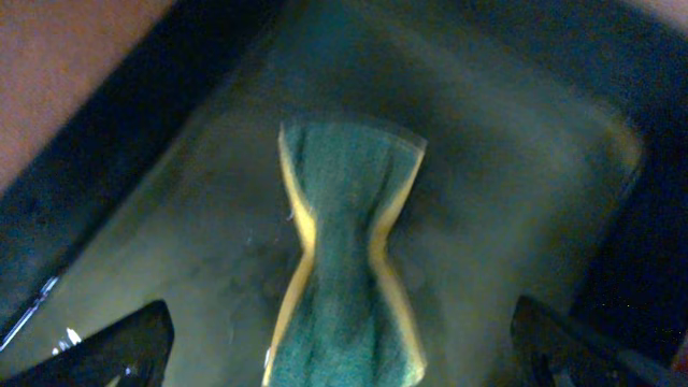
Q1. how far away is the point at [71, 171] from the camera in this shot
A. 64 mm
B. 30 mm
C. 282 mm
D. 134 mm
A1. D

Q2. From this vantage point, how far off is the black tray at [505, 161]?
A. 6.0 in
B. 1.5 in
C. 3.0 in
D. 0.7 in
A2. A

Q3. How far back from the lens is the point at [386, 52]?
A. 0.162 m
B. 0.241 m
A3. A

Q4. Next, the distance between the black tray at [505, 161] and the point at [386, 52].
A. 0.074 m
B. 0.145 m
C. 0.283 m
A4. A

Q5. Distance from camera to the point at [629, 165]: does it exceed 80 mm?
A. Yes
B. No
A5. A

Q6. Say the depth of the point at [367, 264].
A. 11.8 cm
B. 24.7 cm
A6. A

